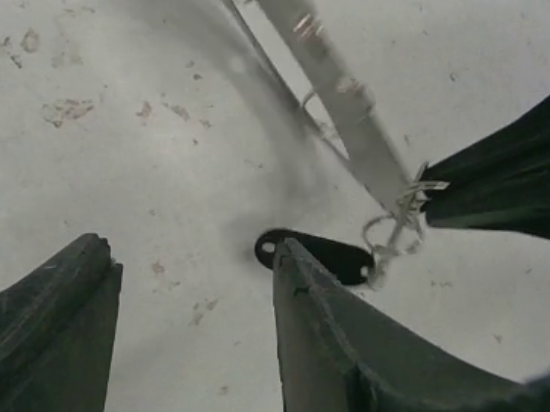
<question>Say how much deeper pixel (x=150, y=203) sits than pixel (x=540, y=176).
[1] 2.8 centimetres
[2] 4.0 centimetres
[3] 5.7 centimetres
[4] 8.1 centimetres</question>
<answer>[4] 8.1 centimetres</answer>
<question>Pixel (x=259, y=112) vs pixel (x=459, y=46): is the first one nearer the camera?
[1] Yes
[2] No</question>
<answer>[1] Yes</answer>
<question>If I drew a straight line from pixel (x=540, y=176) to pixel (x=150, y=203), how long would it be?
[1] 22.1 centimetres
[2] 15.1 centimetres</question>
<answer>[2] 15.1 centimetres</answer>
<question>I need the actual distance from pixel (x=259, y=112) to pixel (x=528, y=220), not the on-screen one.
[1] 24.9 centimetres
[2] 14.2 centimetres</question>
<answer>[2] 14.2 centimetres</answer>
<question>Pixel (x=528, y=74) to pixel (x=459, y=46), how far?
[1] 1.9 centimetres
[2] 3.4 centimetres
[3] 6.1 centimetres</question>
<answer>[3] 6.1 centimetres</answer>
